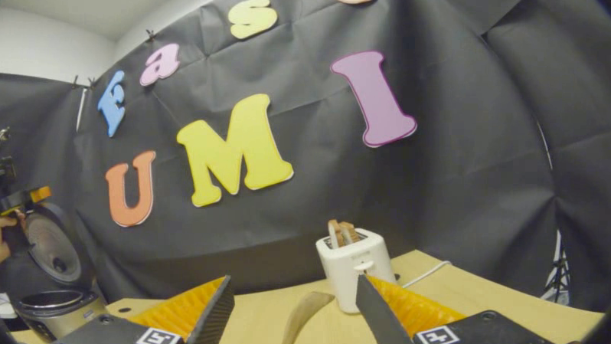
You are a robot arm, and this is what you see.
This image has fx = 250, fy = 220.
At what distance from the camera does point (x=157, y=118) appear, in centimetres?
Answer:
Approximately 83.5 centimetres
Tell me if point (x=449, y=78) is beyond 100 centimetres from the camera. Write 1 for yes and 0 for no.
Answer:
0
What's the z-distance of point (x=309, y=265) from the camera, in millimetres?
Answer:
Approximately 668 millimetres
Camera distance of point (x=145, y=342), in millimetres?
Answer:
Approximately 53 millimetres
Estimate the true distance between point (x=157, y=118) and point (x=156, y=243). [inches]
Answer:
Approximately 21.1 inches
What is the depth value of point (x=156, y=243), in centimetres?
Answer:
Approximately 73.9 centimetres
